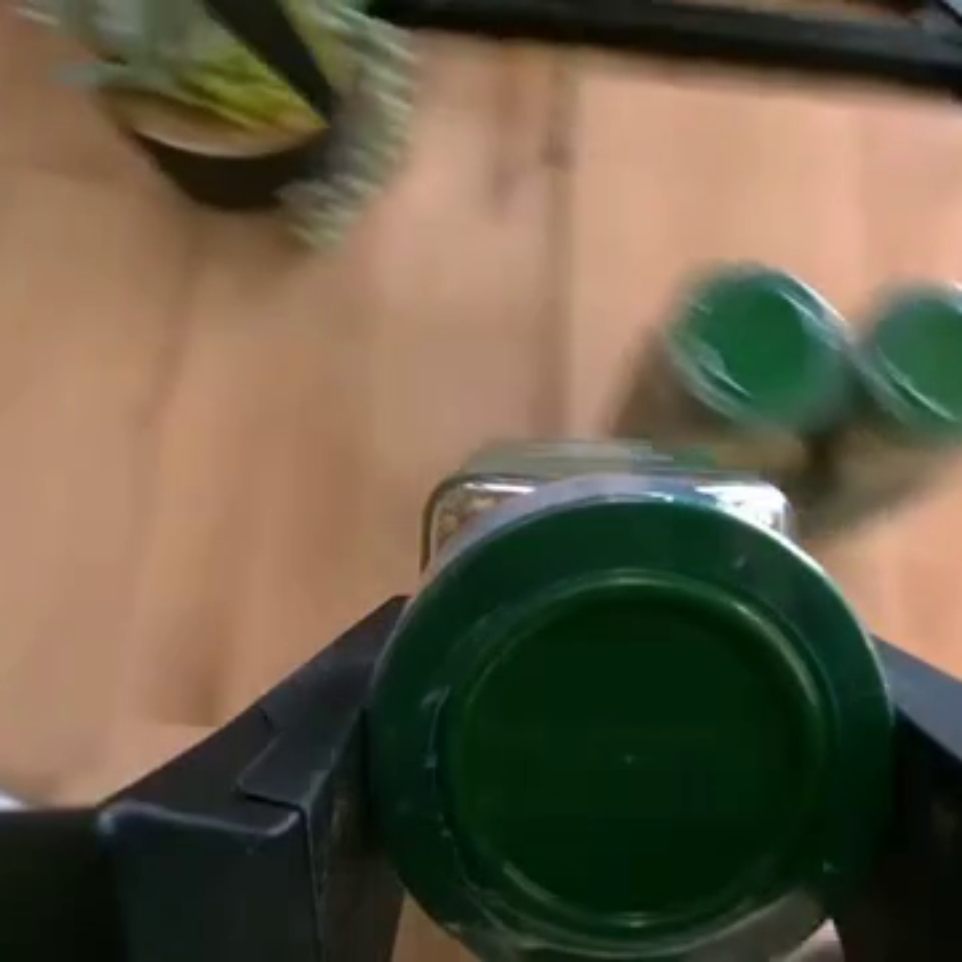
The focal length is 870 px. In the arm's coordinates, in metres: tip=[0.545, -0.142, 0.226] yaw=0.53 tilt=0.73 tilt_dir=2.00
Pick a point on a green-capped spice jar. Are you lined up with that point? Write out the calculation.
Green-capped spice jar: pixel (629, 722)
Where the gripper would land, going straight down: (601, 628)
Gap right in the picture ≈ -0.004 m
Gap up in the picture ≈ -0.015 m
Picture right, in the arm's axes = (cos(yaw), sin(yaw)) = (cos(0.53), sin(0.53)) = (0.863, 0.506)
Picture up, in the arm's axes = (-sin(yaw), cos(yaw)) = (-0.506, 0.863)
Move = gap right × picture right + gap up × picture up = -0.004 × (0.863, 0.506) + (-0.015) × (-0.506, 0.863) = (0.004, -0.015) m
Target = tip + move = (0.545, -0.142) + (0.004, -0.015) = (0.549, -0.157) m
Distance to move = √(0.004² + (-0.015)²) = 0.016 m
Lined up (within 0.02 m)? 0.016 < 0.02, so yes
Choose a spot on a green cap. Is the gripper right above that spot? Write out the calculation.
Green cap: pixel (754, 332)
Where the gripper would land, going straight down: (601, 628)
Gap right in the picture ≈ 0.055 m
Gap up in the picture ≈ 0.090 m
Picture right, in the arm's axes = (cos(yaw), sin(yaw)) = (cos(0.53), sin(0.53)) = (0.863, 0.506)
Picture up, in the arm's axes = (-sin(yaw), cos(yaw)) = (-0.506, 0.863)
Move = gap right × picture right + gap up × picture up = 0.055 × (0.863, 0.506) + 0.090 × (-0.506, 0.863) = (0.002, 0.106) m
Target = tip + move = (0.545, -0.142) + (0.002, 0.106) = (0.547, -0.036) m
Distance to move = √(0.002² + 0.106²) = 0.106 m
Lined up (within 0.02 m)? 0.106 ≥ 0.02, so no
